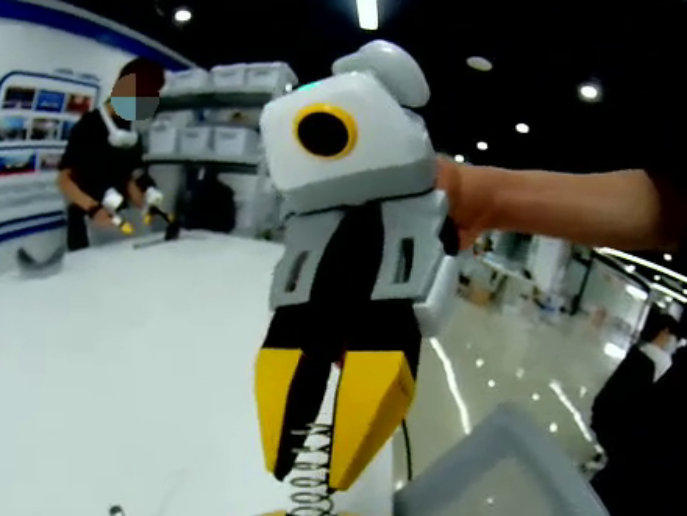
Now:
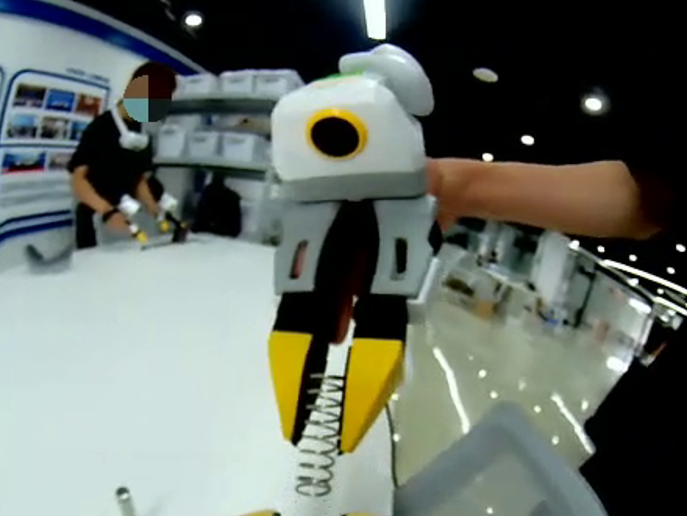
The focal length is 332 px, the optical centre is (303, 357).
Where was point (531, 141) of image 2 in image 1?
[526, 129]
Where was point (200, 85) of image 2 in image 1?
[191, 80]
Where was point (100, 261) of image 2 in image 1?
[93, 263]
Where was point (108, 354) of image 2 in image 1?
[101, 359]
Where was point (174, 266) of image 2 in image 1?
[167, 265]
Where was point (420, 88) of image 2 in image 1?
[413, 79]
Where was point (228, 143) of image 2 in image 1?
[220, 137]
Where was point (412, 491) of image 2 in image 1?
[413, 493]
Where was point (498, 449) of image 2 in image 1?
[501, 452]
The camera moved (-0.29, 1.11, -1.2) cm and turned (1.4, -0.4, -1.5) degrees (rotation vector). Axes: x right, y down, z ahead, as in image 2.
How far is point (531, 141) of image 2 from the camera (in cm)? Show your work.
In image 1: (526, 129)
Lens distortion: too large to triangulate
Depth by eye ~ 327.9 cm
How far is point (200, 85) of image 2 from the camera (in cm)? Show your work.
In image 1: (191, 80)
Lens distortion: too large to triangulate
Depth by eye ~ 189.1 cm
